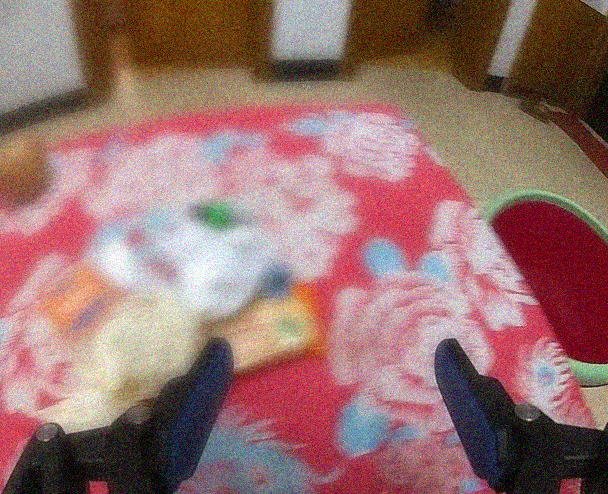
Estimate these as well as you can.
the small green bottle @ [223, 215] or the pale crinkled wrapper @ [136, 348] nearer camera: pale crinkled wrapper
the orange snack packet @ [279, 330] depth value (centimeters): 19.3
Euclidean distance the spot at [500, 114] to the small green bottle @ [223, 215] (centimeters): 202.6
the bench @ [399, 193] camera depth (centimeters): 31.2
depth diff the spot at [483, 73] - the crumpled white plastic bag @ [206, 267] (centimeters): 162.6
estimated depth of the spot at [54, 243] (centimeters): 25.1
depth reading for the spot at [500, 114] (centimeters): 170.7
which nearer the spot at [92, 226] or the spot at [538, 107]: spot at [92, 226]
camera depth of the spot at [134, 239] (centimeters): 25.9
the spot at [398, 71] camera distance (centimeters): 192.3
